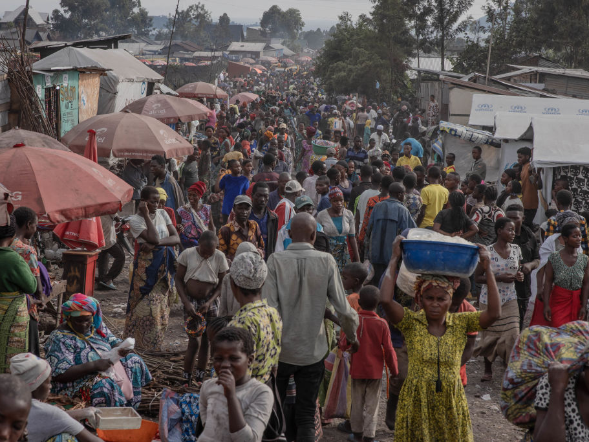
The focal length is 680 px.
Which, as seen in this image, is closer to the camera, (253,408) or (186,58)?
(253,408)

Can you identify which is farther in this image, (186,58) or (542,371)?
(186,58)

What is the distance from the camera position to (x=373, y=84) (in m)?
37.5

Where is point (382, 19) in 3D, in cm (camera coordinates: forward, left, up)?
(3809, -492, 1124)

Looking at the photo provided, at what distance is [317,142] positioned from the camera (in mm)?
14330

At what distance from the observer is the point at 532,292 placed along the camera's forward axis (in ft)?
22.8

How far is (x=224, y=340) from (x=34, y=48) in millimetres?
14153

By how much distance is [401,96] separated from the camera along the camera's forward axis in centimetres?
3701

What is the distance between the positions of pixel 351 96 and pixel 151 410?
3556cm

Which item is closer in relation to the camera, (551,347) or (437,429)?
(551,347)

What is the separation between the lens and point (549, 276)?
6488 mm

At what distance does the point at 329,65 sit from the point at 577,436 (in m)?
39.1

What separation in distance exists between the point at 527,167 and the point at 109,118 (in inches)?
287

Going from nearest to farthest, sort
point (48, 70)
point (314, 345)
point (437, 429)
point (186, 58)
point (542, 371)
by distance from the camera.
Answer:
1. point (542, 371)
2. point (437, 429)
3. point (314, 345)
4. point (48, 70)
5. point (186, 58)

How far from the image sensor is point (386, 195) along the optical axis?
8305 mm

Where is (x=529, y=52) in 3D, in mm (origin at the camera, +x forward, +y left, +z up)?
(34360, -11876, 8506)

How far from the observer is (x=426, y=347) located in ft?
12.5

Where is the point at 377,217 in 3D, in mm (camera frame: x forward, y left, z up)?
(7374, -896, 35)

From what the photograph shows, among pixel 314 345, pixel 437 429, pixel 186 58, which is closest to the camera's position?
pixel 437 429

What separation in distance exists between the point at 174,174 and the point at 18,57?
11.4 ft

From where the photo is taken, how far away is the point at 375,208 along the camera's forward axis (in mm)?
7441

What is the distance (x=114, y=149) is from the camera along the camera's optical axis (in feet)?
30.9

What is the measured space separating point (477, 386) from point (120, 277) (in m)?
5.47
